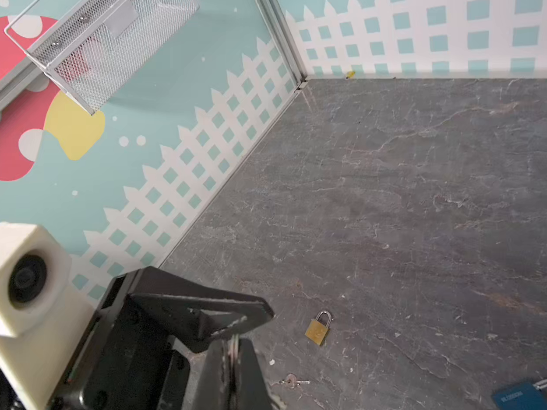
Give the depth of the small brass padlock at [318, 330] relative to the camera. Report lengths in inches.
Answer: ~16.3 inches
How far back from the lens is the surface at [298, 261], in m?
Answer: ~0.499 metres
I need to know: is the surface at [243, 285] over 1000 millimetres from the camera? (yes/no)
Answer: no
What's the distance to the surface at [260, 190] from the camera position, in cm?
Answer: ~63.7 centimetres
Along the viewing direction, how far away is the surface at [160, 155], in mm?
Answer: ~654 millimetres
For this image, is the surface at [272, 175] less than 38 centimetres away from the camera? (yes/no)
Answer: no
